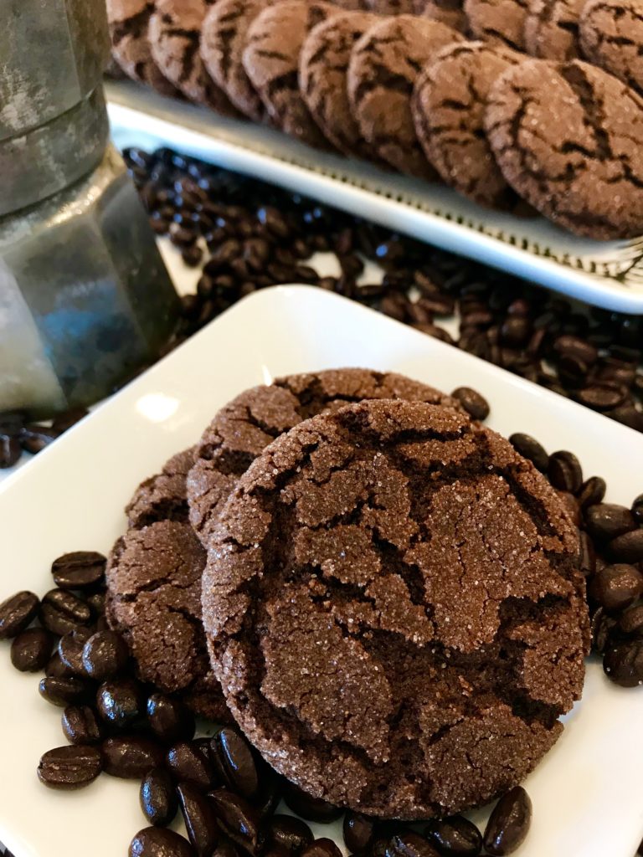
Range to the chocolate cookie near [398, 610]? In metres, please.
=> 0.180
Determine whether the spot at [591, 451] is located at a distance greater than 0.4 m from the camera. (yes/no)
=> no
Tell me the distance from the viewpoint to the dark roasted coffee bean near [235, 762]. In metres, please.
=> 0.180
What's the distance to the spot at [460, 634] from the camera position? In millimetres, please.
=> 181
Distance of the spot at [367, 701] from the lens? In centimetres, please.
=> 17.6
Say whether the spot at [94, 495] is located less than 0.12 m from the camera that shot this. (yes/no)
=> no
